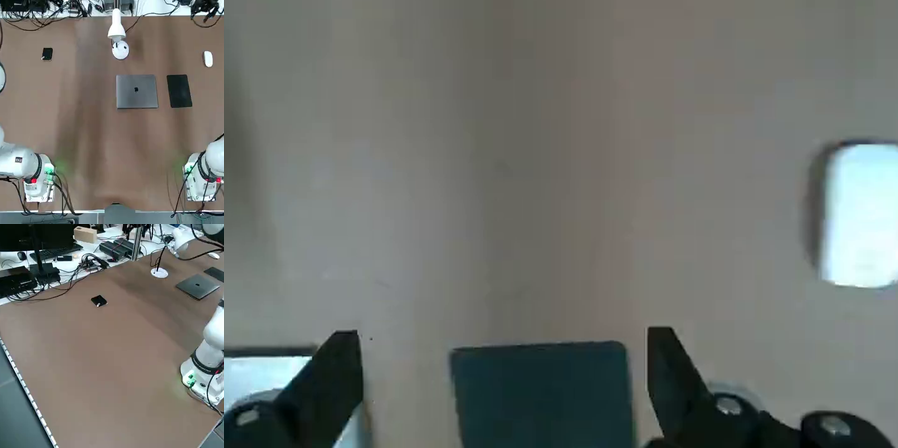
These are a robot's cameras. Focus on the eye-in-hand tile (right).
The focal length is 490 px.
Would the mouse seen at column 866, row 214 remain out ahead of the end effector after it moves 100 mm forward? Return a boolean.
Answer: True
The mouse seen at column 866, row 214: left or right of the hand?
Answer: Right, as far as I can tell.
